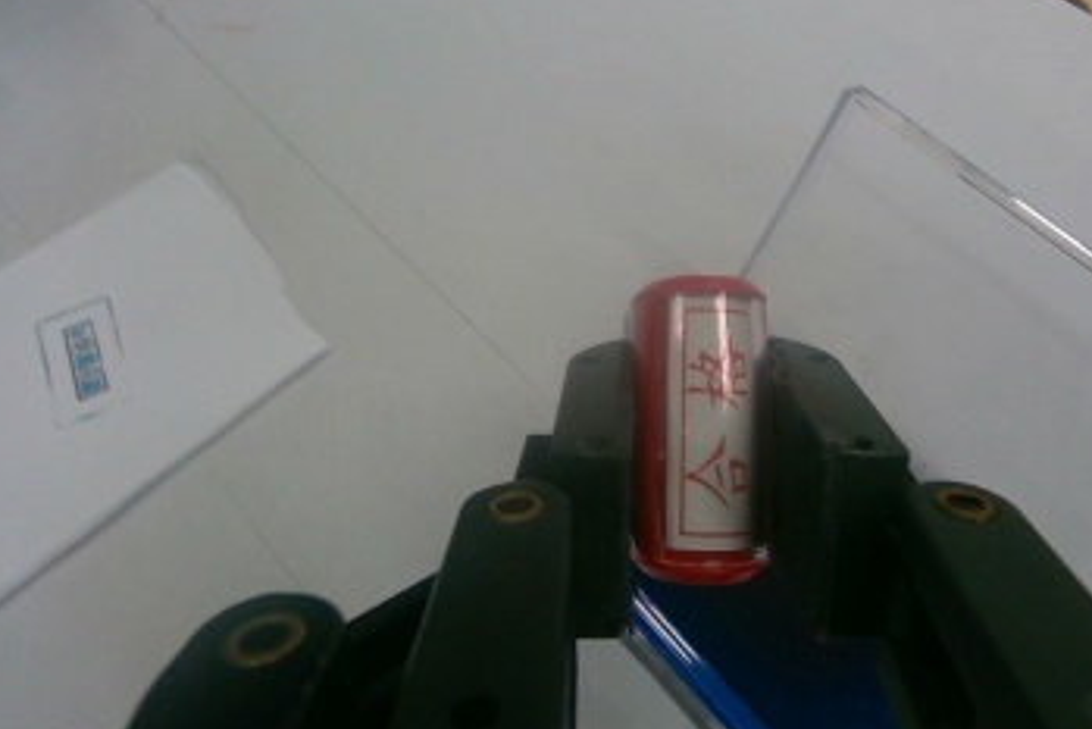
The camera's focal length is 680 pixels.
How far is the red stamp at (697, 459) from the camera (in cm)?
9.7
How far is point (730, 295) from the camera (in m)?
0.100
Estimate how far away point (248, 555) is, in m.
0.202
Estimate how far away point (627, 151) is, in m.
0.269
